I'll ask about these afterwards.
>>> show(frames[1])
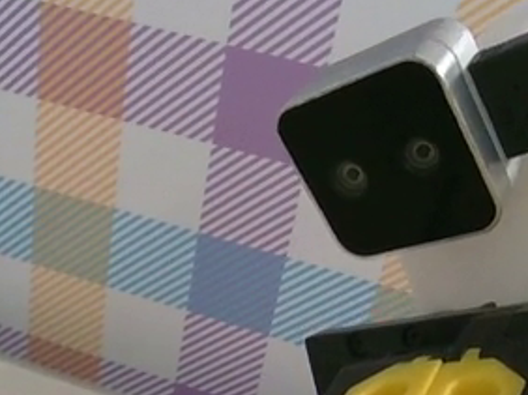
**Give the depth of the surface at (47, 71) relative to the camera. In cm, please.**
69.6 cm

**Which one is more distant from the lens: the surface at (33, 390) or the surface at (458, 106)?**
the surface at (33, 390)

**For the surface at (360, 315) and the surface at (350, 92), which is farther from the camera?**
the surface at (360, 315)

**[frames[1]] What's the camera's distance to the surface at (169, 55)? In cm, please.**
66.1 cm

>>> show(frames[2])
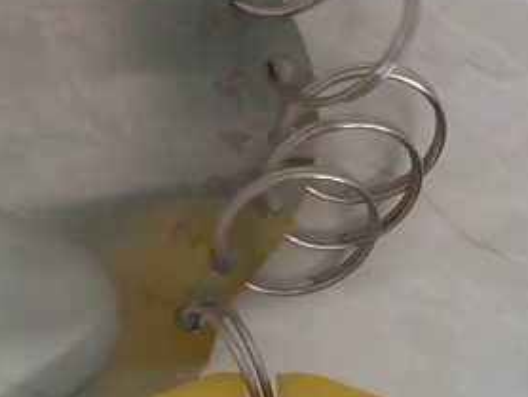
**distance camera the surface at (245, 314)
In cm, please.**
11.0 cm

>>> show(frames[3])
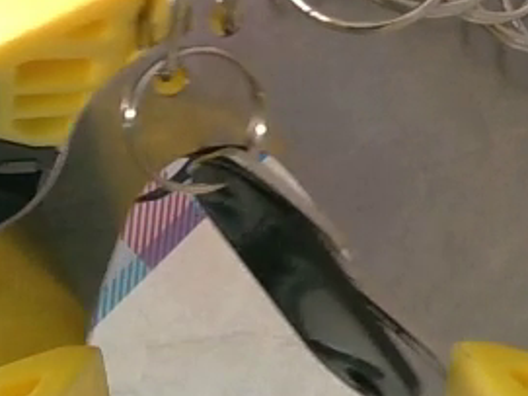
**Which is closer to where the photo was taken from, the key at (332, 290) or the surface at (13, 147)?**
the key at (332, 290)

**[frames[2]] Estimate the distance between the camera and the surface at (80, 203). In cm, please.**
10.5 cm

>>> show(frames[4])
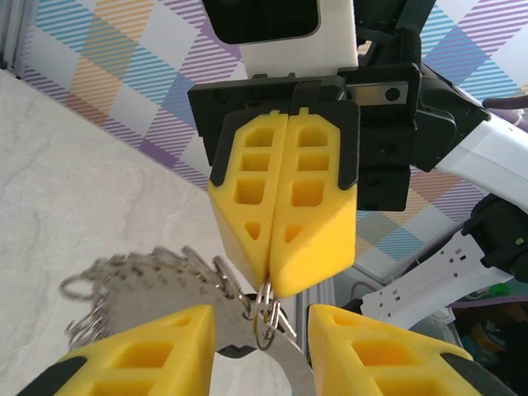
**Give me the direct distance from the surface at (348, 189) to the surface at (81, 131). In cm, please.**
63.3 cm

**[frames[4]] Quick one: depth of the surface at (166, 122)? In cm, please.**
69.4 cm

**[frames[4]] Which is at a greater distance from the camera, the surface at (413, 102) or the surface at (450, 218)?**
the surface at (450, 218)

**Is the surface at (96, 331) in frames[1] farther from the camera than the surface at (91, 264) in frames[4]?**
yes

